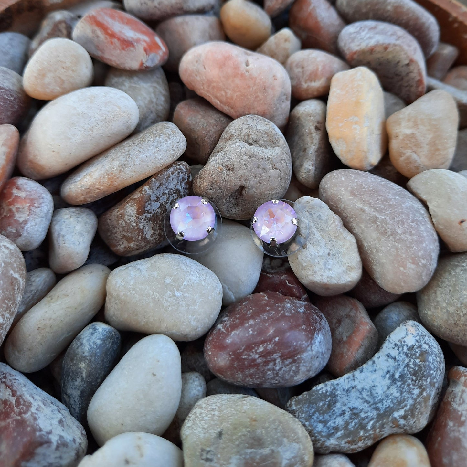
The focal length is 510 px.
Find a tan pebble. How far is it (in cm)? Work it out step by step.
Pixel: (356, 118)
Edges: (353, 68), (361, 169)
Size in the image = sqrt((361 - 353)^2 + (169 - 68)^2) = 101 px
Physical size: about 2.2 cm
Distance from the camera = focal length * physical size / size in the image = 510 * 2.2 / 101 = 11.1 cm
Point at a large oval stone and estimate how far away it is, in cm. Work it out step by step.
Pixel: (375, 395)
Edges: (311, 435), (441, 353)
Size in the image = sqrt((441 - 311)^2 + (435 - 353)^2) = 154 px
Physical size: about 2.7 cm
Distance from the camera = focal length * physical size / size in the image = 510 * 2.7 / 154 = 8.9 cm
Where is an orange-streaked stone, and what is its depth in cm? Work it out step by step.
Pixel: (120, 39)
Edges: (77, 24), (167, 58)
Size in the image = sqrt((167 - 77)^2 + (58 - 24)^2) = 96 px
Physical size: about 2.1 cm
Distance from the camera = focal length * physical size / size in the image = 510 * 2.1 / 96 = 11.2 cm
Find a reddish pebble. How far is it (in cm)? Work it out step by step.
Pixel: (268, 342)
Edges: (204, 349), (329, 334)
Size in the image = sqrt((329 - 204)^2 + (349 - 334)^2) = 126 px
Physical size: about 2.3 cm
Distance from the camera = focal length * physical size / size in the image = 510 * 2.3 / 126 = 9.3 cm
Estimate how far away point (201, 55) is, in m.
0.11
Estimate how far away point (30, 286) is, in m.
0.10
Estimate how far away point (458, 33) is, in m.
0.13
